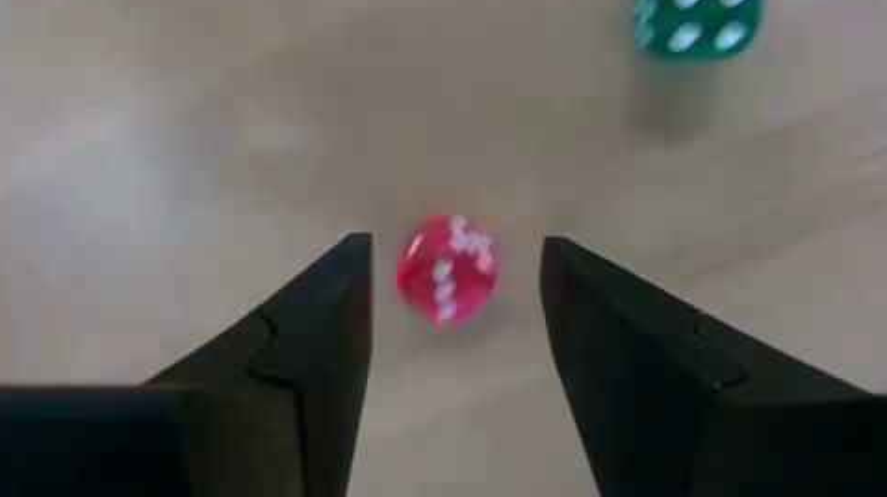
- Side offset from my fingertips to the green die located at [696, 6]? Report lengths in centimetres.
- right by 3.0 cm
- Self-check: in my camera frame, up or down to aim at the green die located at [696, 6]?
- up
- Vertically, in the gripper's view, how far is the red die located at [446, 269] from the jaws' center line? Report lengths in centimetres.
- up by 0.5 cm
